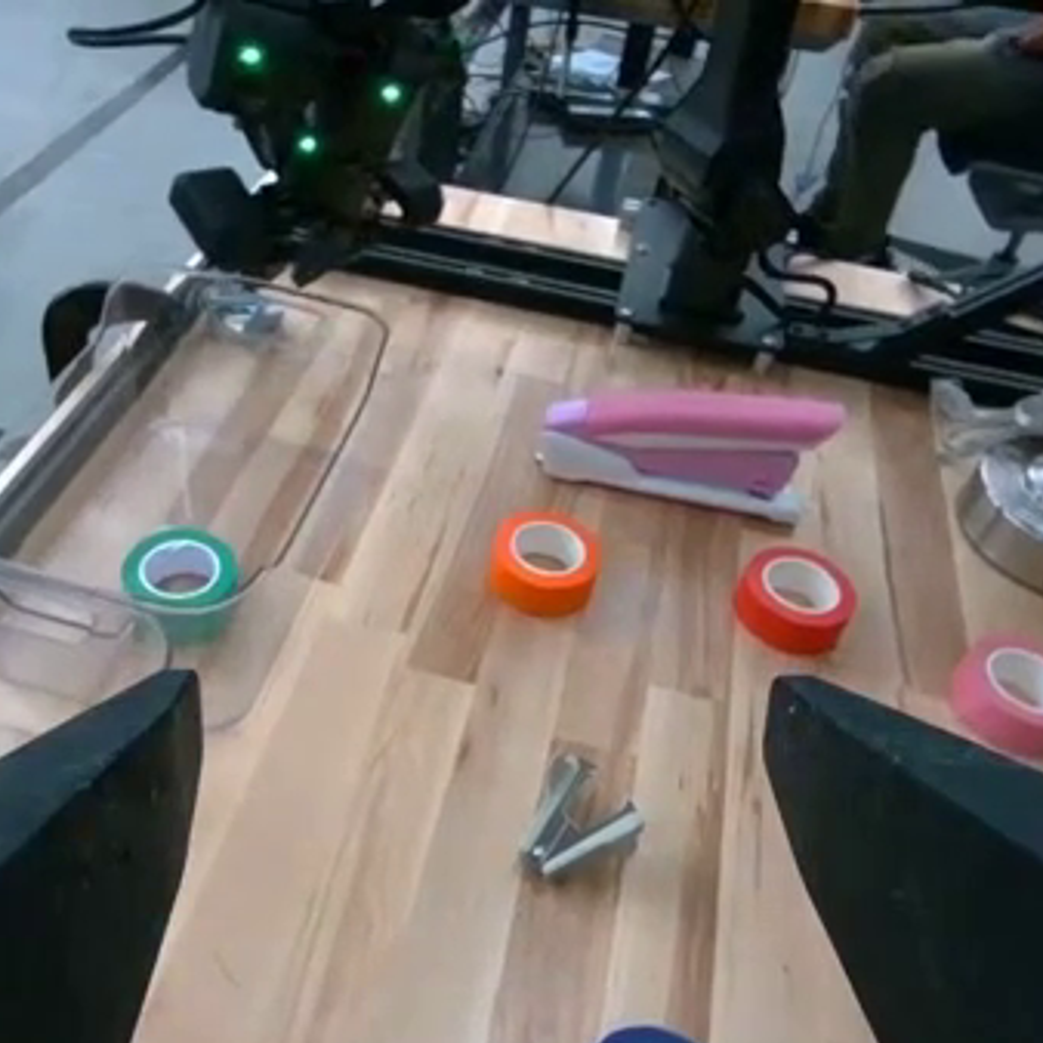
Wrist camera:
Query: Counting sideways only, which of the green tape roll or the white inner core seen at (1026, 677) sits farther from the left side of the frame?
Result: the white inner core
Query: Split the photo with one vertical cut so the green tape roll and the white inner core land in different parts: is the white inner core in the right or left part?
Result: right
